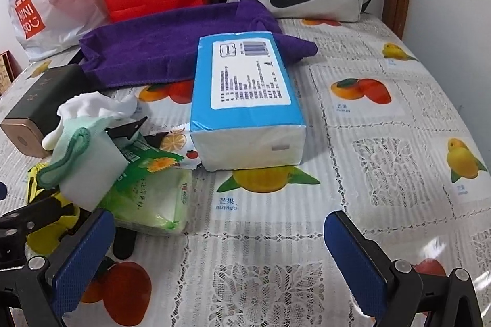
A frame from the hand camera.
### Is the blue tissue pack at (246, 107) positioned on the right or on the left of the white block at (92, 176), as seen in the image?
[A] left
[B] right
B

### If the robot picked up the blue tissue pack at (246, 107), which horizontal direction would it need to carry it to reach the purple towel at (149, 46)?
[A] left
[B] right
A

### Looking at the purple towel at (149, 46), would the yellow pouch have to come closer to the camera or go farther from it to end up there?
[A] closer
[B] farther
B

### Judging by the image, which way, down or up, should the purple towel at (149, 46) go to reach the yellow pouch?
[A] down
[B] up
A

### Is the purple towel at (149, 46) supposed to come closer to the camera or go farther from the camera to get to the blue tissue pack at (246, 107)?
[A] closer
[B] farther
A

